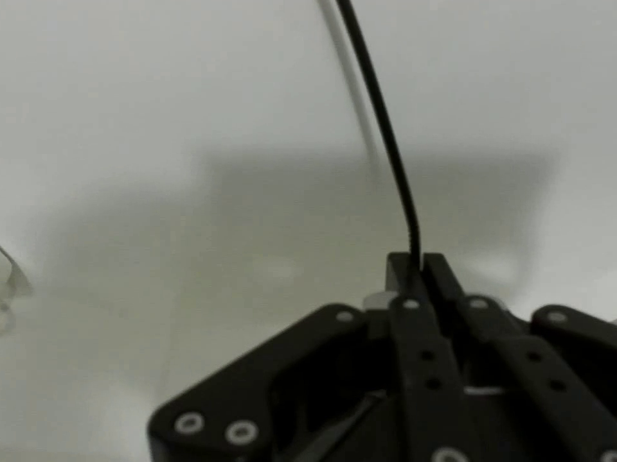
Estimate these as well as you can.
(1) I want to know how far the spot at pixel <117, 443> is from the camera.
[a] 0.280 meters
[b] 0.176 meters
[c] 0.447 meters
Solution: [c] 0.447 meters
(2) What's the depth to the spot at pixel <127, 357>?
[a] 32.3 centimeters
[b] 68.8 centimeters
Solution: [a] 32.3 centimeters
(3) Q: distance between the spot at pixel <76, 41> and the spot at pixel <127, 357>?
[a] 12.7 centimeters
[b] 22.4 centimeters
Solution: [b] 22.4 centimeters
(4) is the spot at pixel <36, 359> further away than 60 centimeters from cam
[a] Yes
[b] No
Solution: [b] No
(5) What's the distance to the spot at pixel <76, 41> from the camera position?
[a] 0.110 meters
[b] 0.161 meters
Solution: [b] 0.161 meters
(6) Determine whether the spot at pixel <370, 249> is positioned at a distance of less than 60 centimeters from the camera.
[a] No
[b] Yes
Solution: [b] Yes
